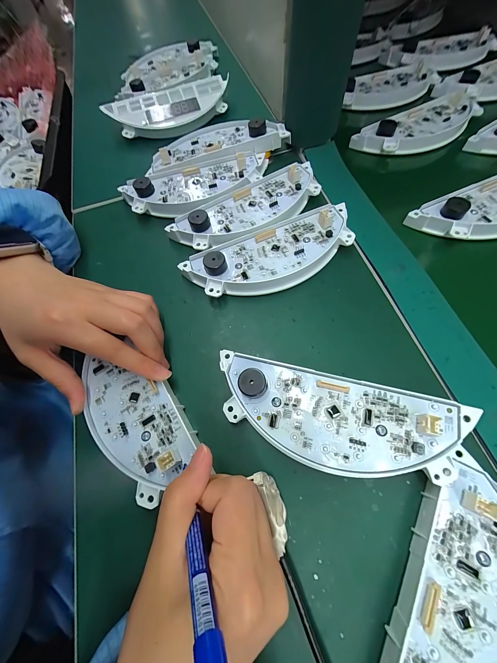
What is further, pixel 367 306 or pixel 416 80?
pixel 416 80

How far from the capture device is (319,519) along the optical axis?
16.7 centimetres

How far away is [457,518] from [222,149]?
40.2cm

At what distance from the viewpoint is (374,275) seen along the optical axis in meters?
0.254

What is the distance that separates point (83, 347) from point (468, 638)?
11.06 inches

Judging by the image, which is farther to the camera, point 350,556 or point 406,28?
point 406,28

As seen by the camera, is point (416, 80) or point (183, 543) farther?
point (416, 80)

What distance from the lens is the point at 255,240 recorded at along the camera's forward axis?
0.246 m

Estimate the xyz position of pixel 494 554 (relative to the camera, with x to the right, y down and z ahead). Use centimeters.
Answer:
(14.1, 12.8, 14.1)

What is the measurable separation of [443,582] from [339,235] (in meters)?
0.256

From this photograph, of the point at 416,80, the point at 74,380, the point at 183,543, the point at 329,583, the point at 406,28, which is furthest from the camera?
the point at 406,28

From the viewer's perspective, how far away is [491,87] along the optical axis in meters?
0.369

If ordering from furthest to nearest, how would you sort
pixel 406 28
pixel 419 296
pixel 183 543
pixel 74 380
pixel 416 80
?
pixel 406 28, pixel 416 80, pixel 419 296, pixel 74 380, pixel 183 543

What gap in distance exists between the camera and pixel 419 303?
22.0cm

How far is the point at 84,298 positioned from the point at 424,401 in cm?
25.4

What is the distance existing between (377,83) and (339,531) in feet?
1.934

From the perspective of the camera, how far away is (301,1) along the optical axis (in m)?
0.223

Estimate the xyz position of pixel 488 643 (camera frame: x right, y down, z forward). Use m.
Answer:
(0.125, 0.162, 0.128)

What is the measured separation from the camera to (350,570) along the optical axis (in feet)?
0.508

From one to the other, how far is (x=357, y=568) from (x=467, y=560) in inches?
2.43

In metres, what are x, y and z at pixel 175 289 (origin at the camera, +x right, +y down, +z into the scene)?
(-0.075, -0.043, 0.252)

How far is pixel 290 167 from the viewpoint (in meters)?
0.278

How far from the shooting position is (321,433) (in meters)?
0.170
